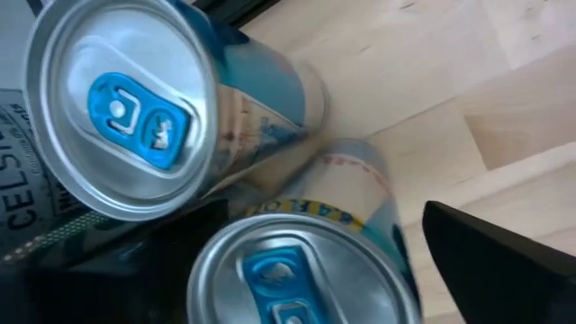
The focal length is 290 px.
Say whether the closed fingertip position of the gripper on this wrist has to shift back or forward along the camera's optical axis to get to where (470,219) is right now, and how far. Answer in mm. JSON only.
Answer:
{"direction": "back", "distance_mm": 24}

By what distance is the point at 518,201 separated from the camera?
0.513ft

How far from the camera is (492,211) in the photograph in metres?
0.161

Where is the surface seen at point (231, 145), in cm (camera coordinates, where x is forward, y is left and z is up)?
(6.4, 1.3, 0.4)

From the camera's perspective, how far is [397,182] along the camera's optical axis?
0.563 ft

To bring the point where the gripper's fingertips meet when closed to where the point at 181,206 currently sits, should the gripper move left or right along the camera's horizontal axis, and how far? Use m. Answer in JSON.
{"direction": "left", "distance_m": 0.033}

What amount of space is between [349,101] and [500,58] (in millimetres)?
77

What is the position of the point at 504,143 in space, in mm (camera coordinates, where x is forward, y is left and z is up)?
(152, -113, 11)

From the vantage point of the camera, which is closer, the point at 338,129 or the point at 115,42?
the point at 115,42

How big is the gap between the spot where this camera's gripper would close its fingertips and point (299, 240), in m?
0.052

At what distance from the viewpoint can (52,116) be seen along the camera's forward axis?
6.4 centimetres

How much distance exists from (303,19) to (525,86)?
0.120 m

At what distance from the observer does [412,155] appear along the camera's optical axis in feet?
0.544

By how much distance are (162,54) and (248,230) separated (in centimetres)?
3.9

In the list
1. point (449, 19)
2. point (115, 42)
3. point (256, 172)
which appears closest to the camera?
point (115, 42)

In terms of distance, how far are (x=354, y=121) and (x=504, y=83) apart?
7.7 centimetres

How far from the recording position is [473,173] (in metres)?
0.159

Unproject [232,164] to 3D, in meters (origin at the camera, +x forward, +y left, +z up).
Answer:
(0.070, 0.014, 0.000)

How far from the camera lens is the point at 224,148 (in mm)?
61

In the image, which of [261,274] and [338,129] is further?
[338,129]

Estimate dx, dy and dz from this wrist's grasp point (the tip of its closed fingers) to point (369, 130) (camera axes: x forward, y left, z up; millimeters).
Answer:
(60, -36, 39)

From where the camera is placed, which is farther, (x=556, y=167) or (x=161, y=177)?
(x=556, y=167)

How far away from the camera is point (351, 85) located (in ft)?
0.546

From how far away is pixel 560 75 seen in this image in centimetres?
13.9

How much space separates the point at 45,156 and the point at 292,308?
6.4 centimetres

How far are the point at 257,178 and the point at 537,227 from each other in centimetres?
16.4

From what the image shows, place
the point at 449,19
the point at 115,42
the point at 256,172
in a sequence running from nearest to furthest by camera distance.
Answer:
the point at 115,42 < the point at 449,19 < the point at 256,172
